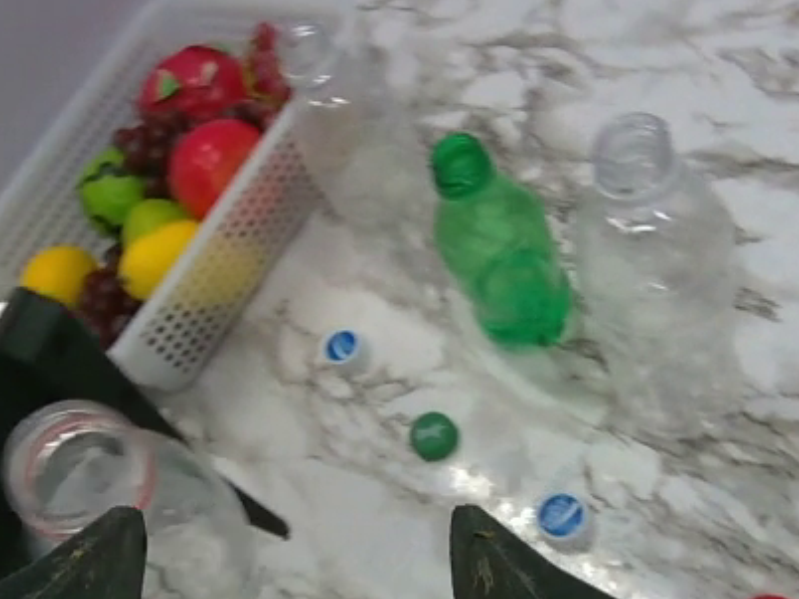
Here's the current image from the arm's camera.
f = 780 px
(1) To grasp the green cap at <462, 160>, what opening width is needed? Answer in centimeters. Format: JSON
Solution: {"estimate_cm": 2.8}
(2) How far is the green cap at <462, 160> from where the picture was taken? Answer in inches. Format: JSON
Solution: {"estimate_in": 15.1}
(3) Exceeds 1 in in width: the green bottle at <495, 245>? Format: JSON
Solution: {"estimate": true}
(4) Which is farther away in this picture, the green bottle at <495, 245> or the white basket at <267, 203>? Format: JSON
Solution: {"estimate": "white basket"}
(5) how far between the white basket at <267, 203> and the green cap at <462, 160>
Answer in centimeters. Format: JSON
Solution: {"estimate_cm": 23.3}
